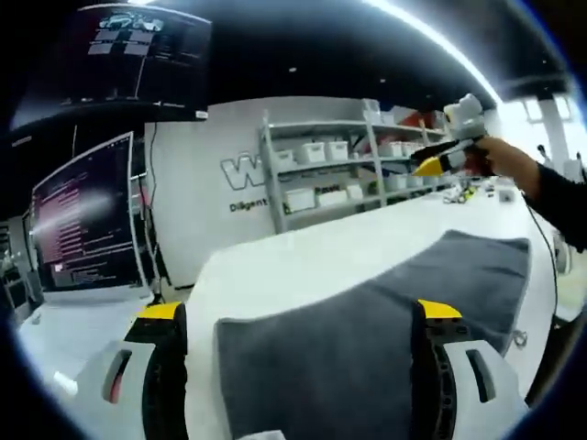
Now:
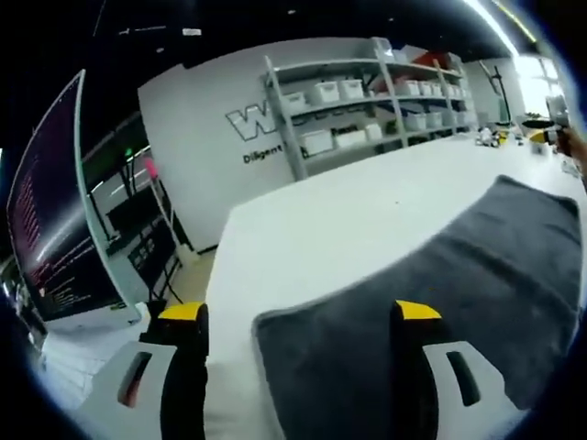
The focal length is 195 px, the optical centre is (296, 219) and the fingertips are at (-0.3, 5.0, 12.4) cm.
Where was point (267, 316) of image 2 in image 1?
[226, 321]
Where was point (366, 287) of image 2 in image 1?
[303, 313]
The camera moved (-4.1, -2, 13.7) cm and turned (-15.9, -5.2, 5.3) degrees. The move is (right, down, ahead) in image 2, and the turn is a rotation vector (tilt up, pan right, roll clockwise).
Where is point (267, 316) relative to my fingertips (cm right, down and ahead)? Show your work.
In image 1: (226, 321)
Lens distortion: too large to triangulate
Depth ~ 25.1 cm
Right of the camera ~ -4.2 cm
Down from the camera ~ 13.8 cm
Offset = (right, down, depth) - fingertips = (-4.2, 13.8, 25.1) - (-0.3, 5.0, 12.4) = (-3.9, 8.8, 12.7) cm
Between the fingers? no
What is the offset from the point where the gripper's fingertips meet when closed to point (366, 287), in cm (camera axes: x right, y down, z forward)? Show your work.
In image 1: (303, 313)
Lens distortion: too large to triangulate
Depth ~ 24.8 cm
Right of the camera ~ 9.7 cm
Down from the camera ~ 9.5 cm
Offset = (right, down, depth) - fingertips = (9.7, 9.5, 24.8) - (-0.3, 5.0, 12.4) = (10.0, 4.5, 12.4) cm
Between the fingers? no
